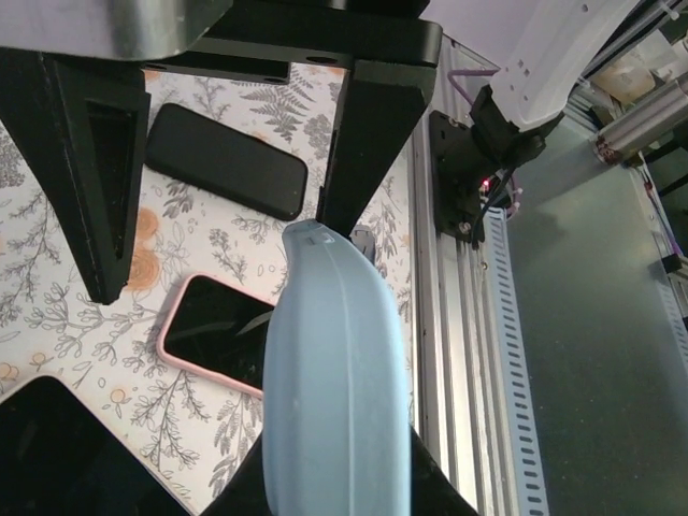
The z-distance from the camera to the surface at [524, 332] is 545 millimeters.
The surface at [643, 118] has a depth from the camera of 824 millimeters.
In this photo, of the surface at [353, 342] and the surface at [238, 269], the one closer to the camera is the surface at [353, 342].
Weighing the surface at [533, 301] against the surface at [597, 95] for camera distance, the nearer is the surface at [533, 301].
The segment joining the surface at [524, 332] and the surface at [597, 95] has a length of 675 millimeters.
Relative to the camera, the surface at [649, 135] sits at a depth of 835 millimeters.
